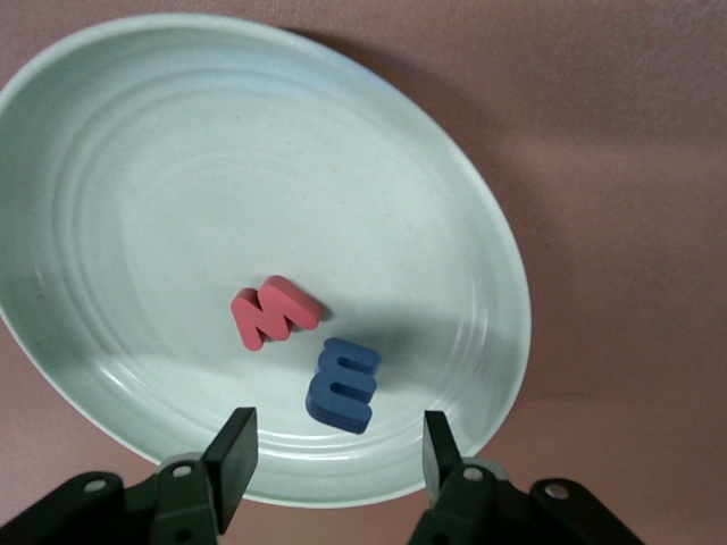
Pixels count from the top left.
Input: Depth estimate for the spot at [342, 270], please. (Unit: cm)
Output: 16.3cm
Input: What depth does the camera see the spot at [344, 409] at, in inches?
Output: 6.1in
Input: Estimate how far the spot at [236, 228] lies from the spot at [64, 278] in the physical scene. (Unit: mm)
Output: 82mm
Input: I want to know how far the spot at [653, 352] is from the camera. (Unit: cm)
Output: 16.3cm
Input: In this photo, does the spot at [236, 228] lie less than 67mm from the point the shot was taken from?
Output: Nope
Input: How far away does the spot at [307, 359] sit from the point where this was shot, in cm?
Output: 18.9cm
